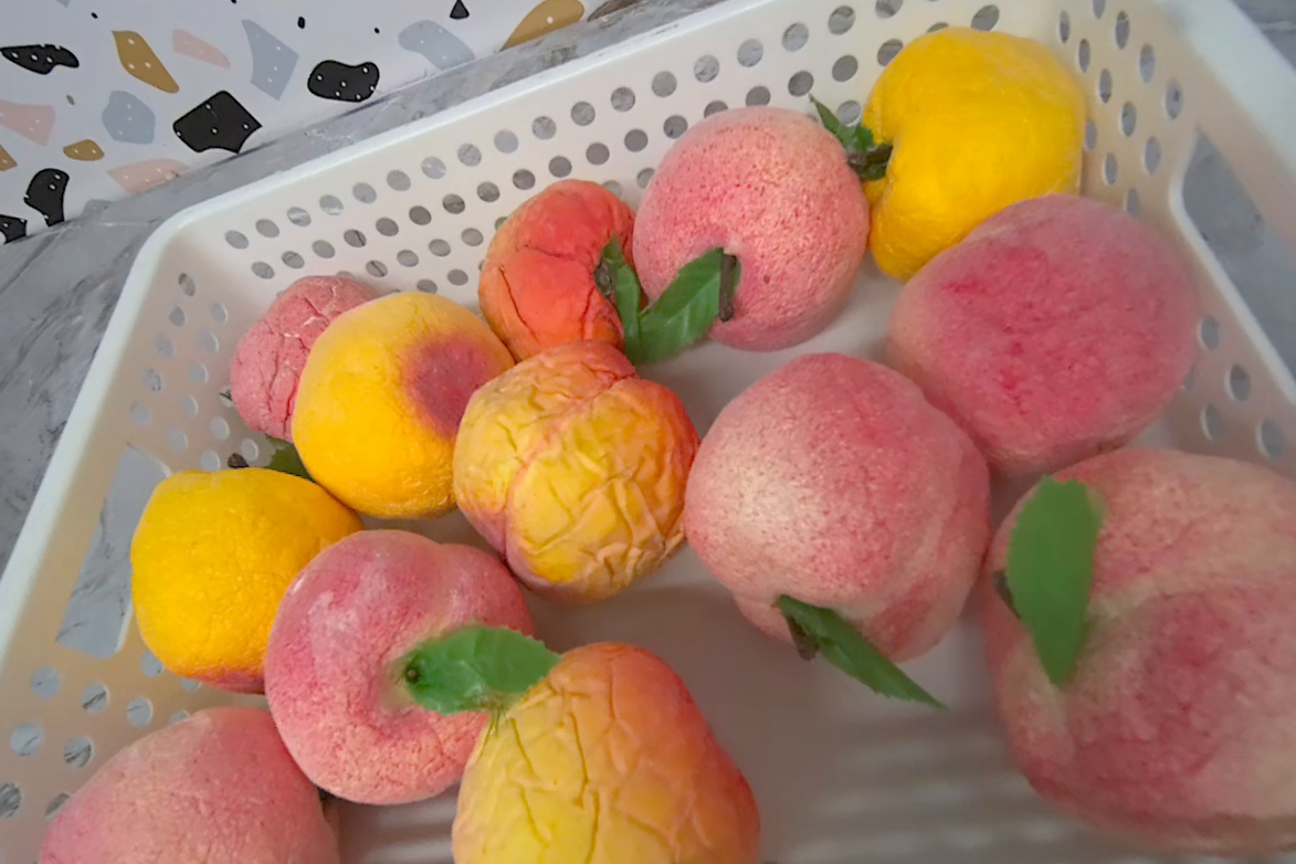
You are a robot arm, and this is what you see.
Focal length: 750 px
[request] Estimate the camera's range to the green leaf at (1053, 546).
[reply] Approx. 13.0 centimeters
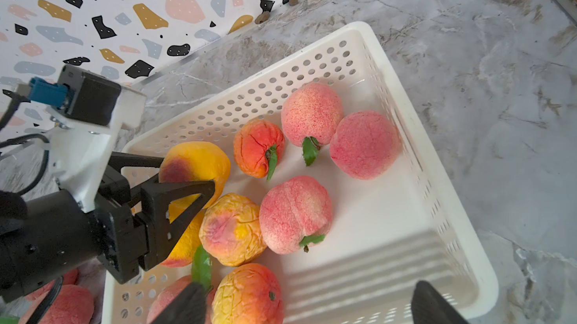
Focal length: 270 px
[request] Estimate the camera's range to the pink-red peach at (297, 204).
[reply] Approx. 24.6 centimeters
